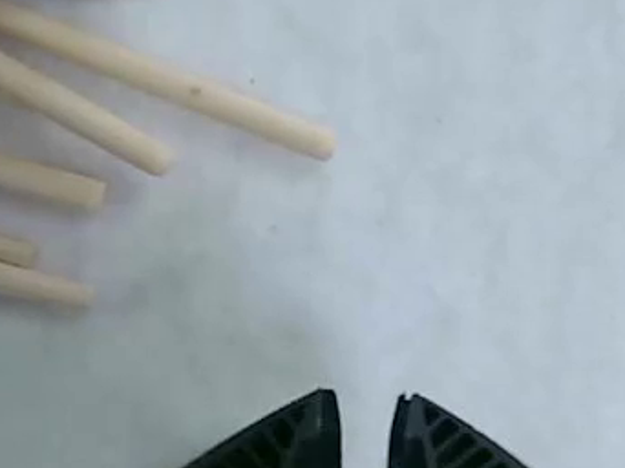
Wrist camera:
* **depth at the spot at (169, 306):** 161 millimetres
* **estimated depth of the spot at (514, 357):** 162 millimetres
* **the spot at (169, 306) to the spot at (593, 59) dist:** 98 millimetres
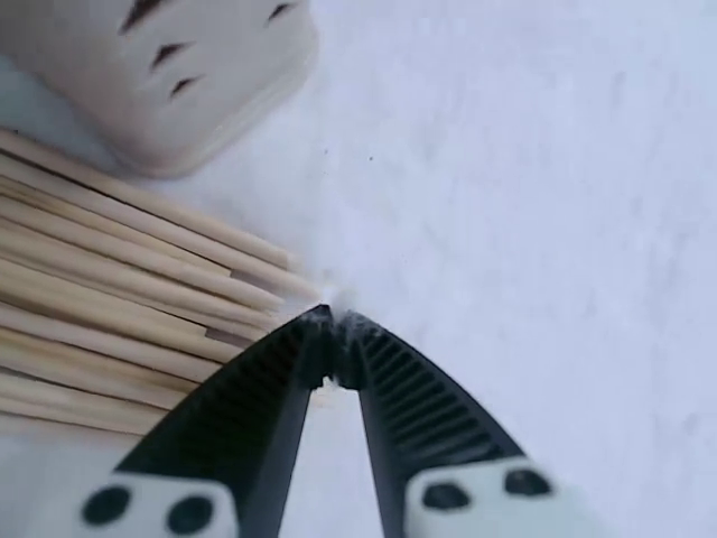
* **depth at the chopsticks located at (113, 304):** 146 millimetres
* **estimated depth of the spot at (435, 457):** 87 millimetres
* **the chopsticks located at (113, 304) to the spot at (192, 150) dist:** 50 millimetres
